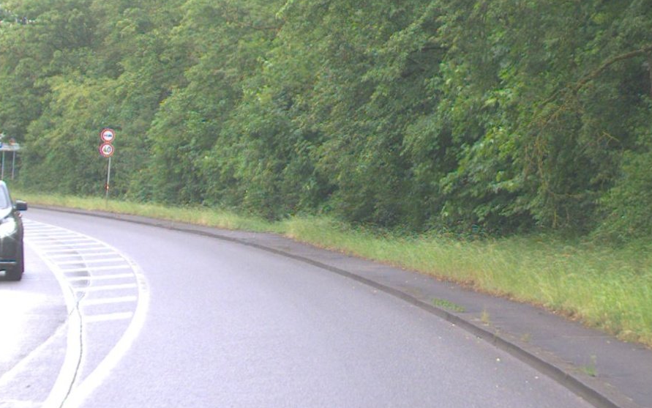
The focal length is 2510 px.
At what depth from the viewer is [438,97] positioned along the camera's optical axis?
59.3 metres

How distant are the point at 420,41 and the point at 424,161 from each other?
5.76 meters

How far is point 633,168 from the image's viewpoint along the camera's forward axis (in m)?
45.4

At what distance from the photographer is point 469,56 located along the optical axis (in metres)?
56.4

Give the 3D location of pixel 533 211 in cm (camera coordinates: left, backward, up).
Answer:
(-465, -5608, -16)

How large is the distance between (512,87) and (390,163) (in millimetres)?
13653

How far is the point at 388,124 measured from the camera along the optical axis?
6114 centimetres

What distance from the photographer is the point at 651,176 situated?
42628 mm

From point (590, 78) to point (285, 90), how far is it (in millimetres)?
32167

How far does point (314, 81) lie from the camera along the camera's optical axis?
68.5 metres

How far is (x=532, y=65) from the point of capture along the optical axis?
54.4 meters

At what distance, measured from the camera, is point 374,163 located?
61229mm

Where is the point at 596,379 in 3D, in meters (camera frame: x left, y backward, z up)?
(-2.09, -19.34, -1.35)

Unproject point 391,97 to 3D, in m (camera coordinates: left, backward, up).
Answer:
(-1.55, -59.28, 2.51)

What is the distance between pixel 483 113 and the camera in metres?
55.1

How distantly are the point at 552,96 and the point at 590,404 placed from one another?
27.9m

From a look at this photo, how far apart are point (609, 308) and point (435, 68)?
34.9m
